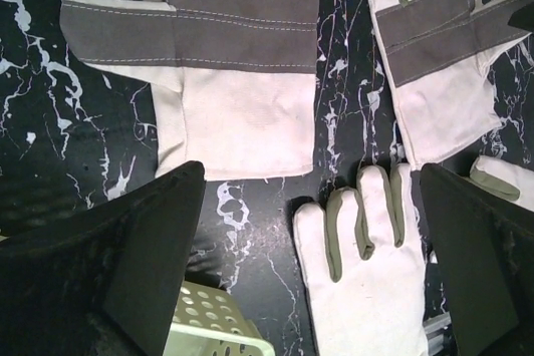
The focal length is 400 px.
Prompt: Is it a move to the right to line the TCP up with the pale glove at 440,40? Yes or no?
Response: Yes.

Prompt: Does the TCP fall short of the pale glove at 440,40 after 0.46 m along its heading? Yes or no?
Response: No.

